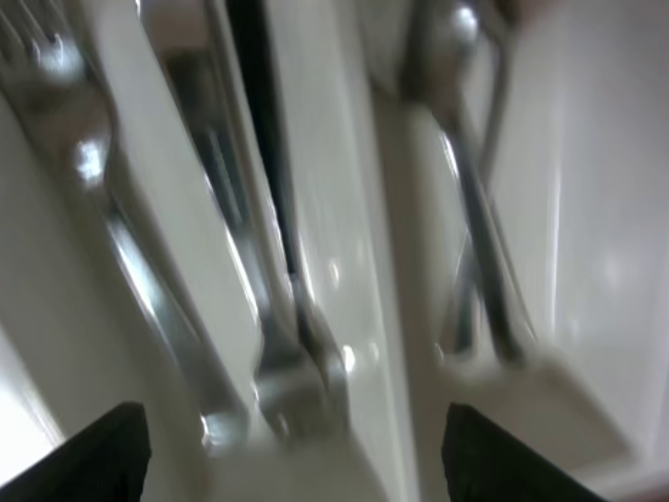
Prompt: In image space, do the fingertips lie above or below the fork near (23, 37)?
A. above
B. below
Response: B

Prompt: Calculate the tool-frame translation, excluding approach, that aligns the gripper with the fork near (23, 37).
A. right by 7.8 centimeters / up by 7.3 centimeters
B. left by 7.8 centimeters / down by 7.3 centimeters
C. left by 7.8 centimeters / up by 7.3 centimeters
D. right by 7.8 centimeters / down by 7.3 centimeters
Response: C

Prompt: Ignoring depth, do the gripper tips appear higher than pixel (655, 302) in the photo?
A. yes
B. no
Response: B

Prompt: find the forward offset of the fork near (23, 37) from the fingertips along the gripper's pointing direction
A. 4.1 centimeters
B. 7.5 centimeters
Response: B

